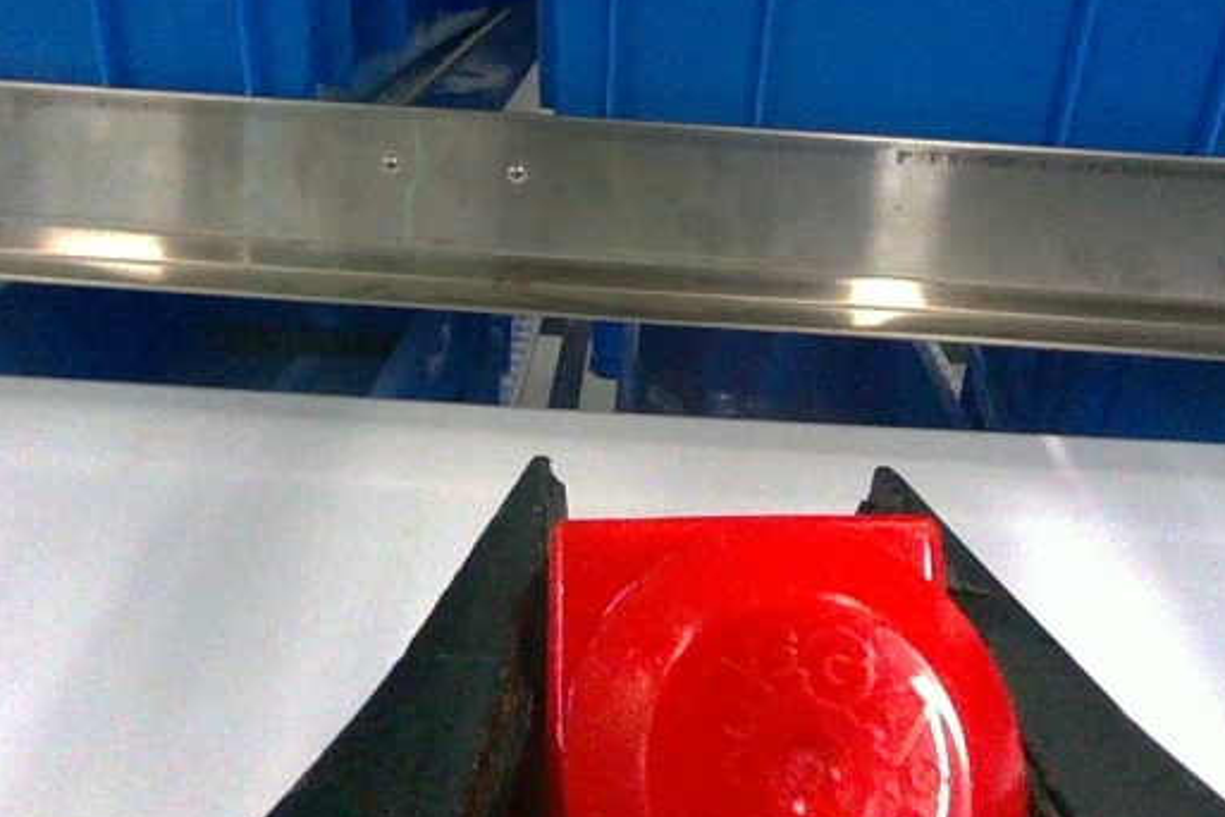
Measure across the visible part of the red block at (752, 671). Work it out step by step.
Real span ≈ 3.2 cm
Edge pixels: (548, 671), (999, 671)
Span in the image = 999 - 548 = 451 px
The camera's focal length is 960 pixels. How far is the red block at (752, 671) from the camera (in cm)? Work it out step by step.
Distance = focal length · real span / span in the image = 960 · 3.2 / 451 = 6.8 cm
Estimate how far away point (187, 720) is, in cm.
36.6
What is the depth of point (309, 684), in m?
0.381
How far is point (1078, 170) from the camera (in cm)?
42.1
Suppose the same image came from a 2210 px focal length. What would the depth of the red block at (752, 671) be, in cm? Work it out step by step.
Distance = focal length · real span / span in the image = 2210 · 3.2 / 451 = 15.7 cm
